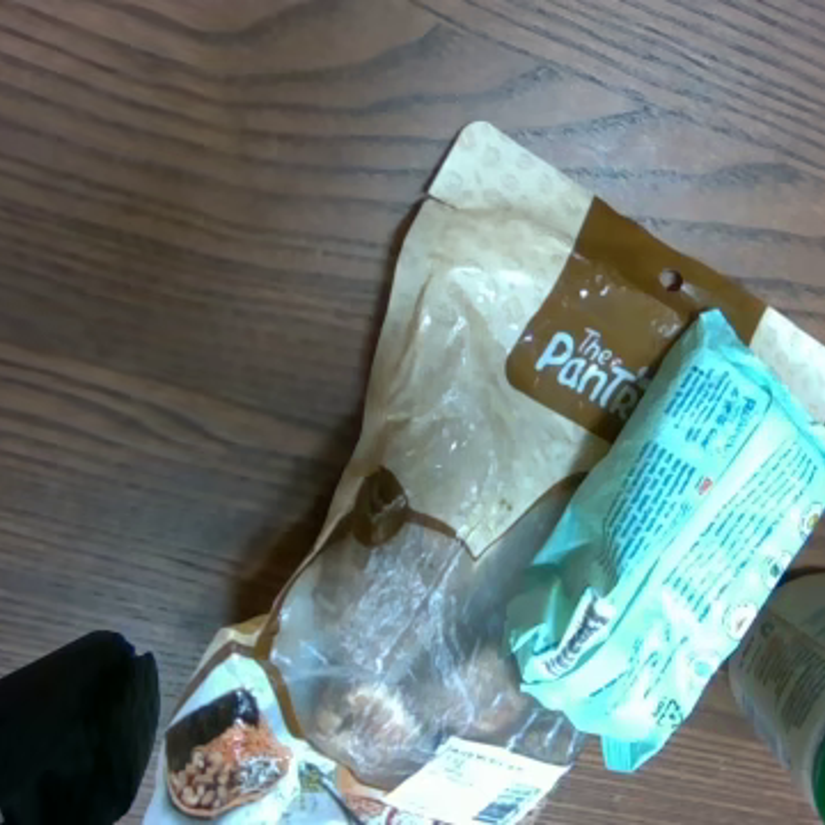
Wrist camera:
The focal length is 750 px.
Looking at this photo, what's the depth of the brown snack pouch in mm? about 225 mm
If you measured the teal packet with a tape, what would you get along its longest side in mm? about 116 mm
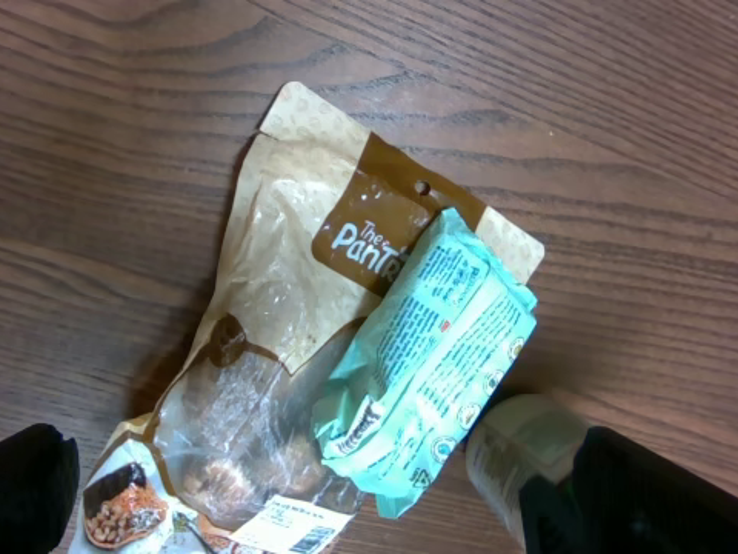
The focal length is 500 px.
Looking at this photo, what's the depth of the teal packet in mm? about 214 mm
